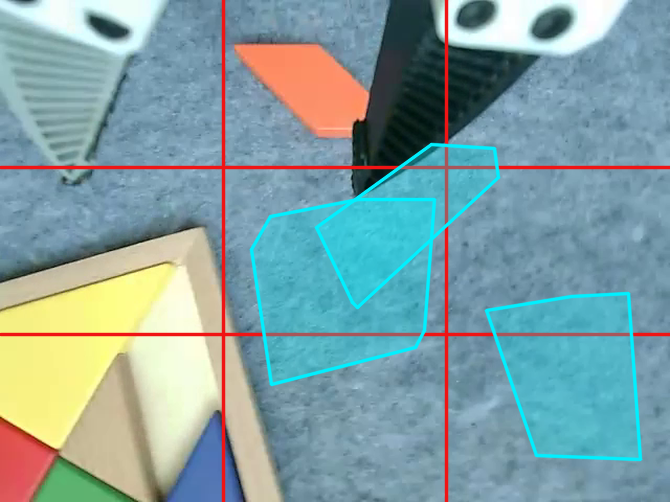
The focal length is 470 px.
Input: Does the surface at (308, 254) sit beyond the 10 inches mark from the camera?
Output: No
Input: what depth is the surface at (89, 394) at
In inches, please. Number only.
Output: 6.1
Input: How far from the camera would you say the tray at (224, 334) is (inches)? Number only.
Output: 6.3
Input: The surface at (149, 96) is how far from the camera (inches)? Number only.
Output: 7.4
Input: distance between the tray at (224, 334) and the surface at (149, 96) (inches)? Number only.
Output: 3.9
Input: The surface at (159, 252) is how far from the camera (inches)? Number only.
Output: 6.5
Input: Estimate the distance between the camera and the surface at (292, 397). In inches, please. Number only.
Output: 6.5
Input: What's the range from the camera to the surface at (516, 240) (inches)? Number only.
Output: 6.9
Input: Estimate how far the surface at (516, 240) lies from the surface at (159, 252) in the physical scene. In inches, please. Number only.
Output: 5.1
